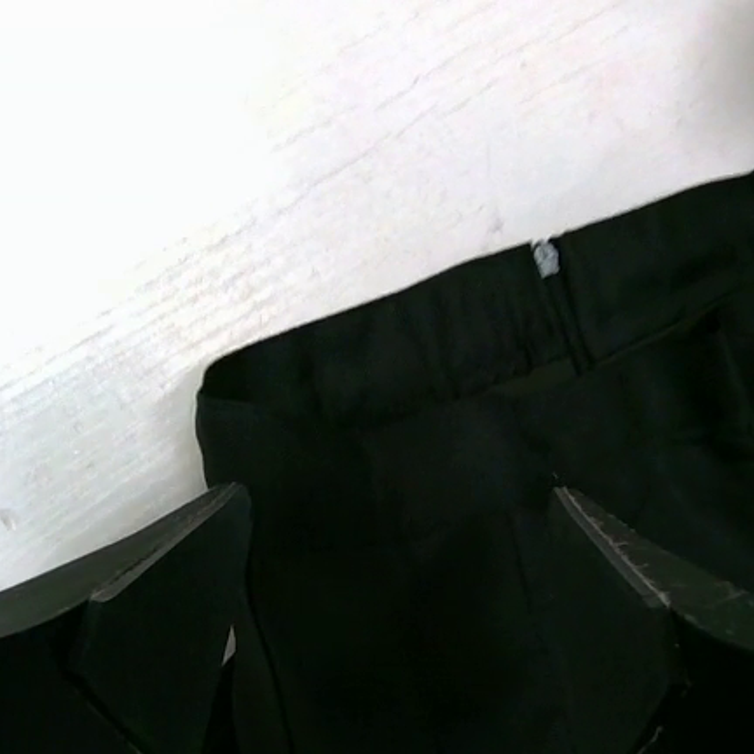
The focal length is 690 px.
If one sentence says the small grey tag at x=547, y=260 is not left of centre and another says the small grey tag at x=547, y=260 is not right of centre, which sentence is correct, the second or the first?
the first
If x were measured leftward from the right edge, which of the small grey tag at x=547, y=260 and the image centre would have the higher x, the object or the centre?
the centre
